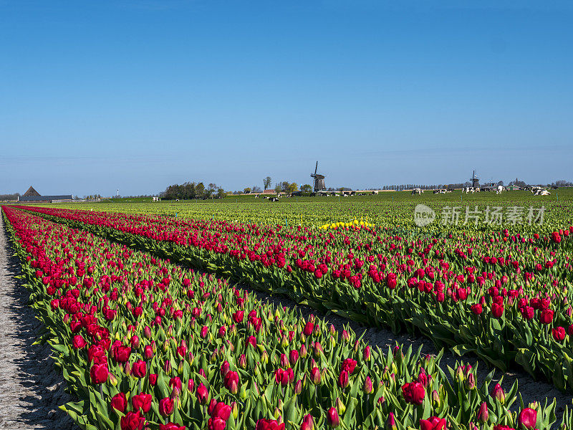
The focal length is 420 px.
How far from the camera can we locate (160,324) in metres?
4.25

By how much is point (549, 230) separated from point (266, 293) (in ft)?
30.0

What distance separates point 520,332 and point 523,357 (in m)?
0.27

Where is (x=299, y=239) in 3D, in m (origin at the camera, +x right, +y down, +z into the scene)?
(0.33, 0.65, 11.11)

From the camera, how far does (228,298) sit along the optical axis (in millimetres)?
5238

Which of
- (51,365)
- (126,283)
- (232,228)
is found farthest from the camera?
(232,228)

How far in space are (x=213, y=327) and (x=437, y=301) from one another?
266 centimetres

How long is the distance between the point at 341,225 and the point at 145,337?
34.3 ft

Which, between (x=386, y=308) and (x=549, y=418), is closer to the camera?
(x=549, y=418)

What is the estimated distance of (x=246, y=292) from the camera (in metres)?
5.41

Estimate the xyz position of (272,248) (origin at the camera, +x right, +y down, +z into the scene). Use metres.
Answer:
(-0.29, 0.70, 8.92)

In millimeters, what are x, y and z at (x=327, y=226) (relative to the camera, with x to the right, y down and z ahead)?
(1356, 389, 13953)

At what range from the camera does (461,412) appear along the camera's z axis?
2.56 metres

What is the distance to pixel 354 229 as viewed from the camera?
42.5 feet

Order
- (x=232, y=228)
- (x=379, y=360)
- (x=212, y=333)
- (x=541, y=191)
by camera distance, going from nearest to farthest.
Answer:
(x=379, y=360) → (x=212, y=333) → (x=232, y=228) → (x=541, y=191)

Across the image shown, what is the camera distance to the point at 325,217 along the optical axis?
2231 centimetres

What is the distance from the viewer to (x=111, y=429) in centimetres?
261

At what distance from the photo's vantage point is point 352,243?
10.2m

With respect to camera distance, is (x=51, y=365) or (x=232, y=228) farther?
(x=232, y=228)

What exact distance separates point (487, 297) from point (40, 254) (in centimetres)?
828

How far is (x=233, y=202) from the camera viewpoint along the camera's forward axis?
251 feet

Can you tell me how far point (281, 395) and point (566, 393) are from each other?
8.73ft

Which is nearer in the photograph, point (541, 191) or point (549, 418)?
point (549, 418)
